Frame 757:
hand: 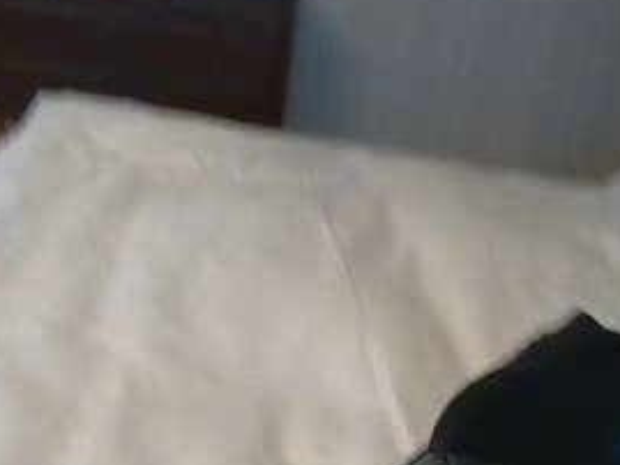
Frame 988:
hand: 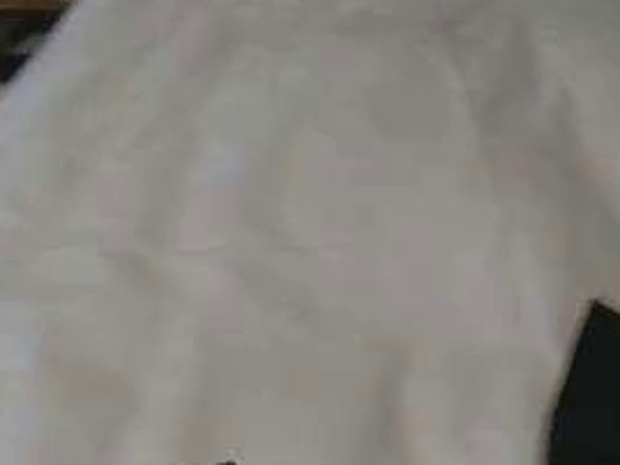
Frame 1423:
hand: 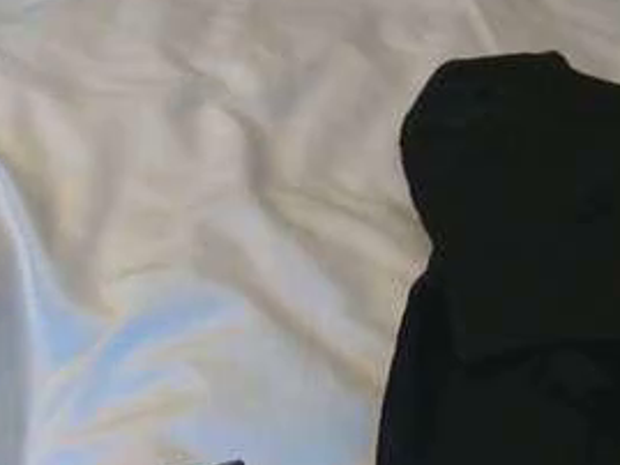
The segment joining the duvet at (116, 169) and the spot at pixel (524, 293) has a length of 0.24 metres.
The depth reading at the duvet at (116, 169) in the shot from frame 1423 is 0.50 metres.
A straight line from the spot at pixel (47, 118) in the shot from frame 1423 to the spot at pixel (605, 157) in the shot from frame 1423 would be 0.33 metres long.
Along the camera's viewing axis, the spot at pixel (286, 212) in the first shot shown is 1.05 metres out.
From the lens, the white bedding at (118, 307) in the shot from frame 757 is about 0.76 metres away.
